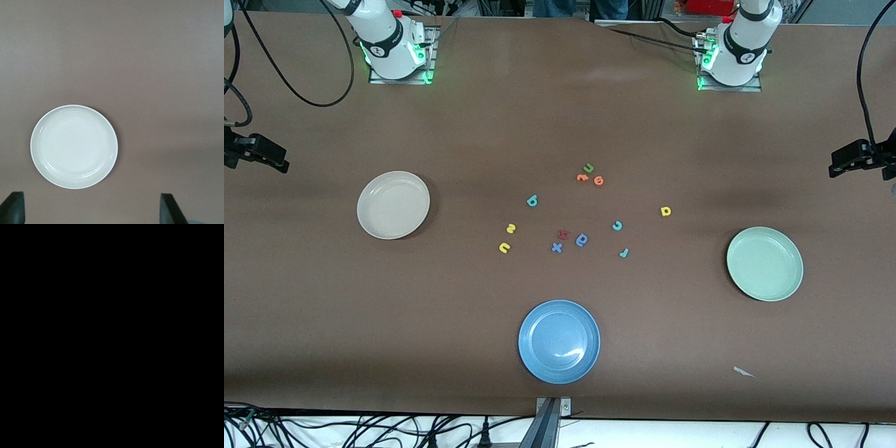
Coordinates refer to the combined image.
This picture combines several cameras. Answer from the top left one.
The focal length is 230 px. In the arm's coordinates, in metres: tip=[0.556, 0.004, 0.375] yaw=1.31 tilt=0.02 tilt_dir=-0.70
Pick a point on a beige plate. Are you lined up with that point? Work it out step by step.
Beige plate: at (74, 147)
Going straight down, the gripper lands at: (104, 120)
Offset right in the picture ≈ -0.071 m
Offset up in the picture ≈ -0.066 m
Picture right, in the arm's axes = (cos(yaw), sin(yaw)) = (cos(1.31), sin(1.31)) = (0.258, 0.966)
Picture up, in the arm's axes = (-sin(yaw), cos(yaw)) = (-0.966, 0.258)
Move = offset right * picture right + offset up * picture up = -0.071 * (0.258, 0.966) + (-0.066) * (-0.966, 0.258) = (0.045, -0.086) m
New position = tip + move = (0.556, 0.004) + (0.045, -0.086) = (0.601, -0.082) m
Distance to move = sqrt(0.045^2 + (-0.086)^2) = 0.097 m
Lined up (within 0.02 m)? 0.097 >= 0.02, so no
